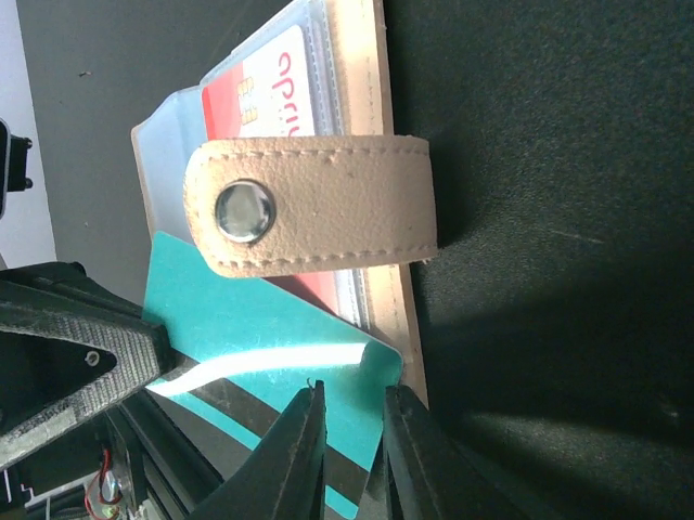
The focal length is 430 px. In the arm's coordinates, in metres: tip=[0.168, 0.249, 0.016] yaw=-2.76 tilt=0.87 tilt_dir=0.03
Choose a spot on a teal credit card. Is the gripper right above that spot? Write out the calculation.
Teal credit card: pixel (252, 341)
Spot straight below the gripper: (363, 405)
Gap right in the picture ≈ -0.037 m
Gap up in the picture ≈ 0.006 m
Picture right, in the arm's axes = (cos(yaw), sin(yaw)) = (cos(-2.76), sin(-2.76)) = (-0.928, -0.372)
Picture up, in the arm's axes = (-sin(yaw), cos(yaw)) = (0.372, -0.928)
Move = gap right * picture right + gap up * picture up = -0.037 * (-0.928, -0.372) + 0.006 * (0.372, -0.928) = (0.037, 0.008) m
Target = tip + move = (0.168, 0.249) + (0.037, 0.008) = (0.205, 0.257) m
Length of the move = sqrt(0.037^2 + 0.008^2) = 0.038 m
Lined up (within 0.02 m)? 0.038 >= 0.02, so no
